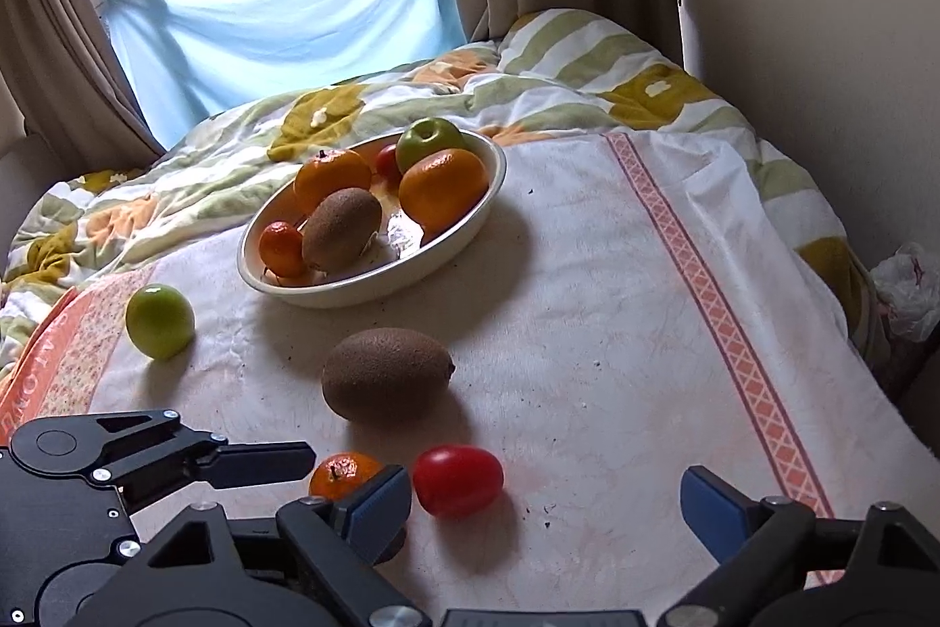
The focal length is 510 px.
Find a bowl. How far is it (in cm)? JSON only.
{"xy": [416, 260], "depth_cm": 26.4}
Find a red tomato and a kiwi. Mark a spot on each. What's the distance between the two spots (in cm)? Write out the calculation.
Red tomato: pixel (457, 479), depth ≈ 19.0 cm
Kiwi: pixel (382, 375), depth ≈ 21.6 cm
Gap across the image ≈ 5.4 cm
Depth gap = 21.6 − 19.0 = 2.6 cm
Distance = √(gap across the image² + depth gap²) = √(5.4² + 2.6²) = 6.0 cm
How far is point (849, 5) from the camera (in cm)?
54.9
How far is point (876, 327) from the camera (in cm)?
56.3
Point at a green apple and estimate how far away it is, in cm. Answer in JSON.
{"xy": [161, 324], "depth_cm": 27.6}
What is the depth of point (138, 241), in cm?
78.5
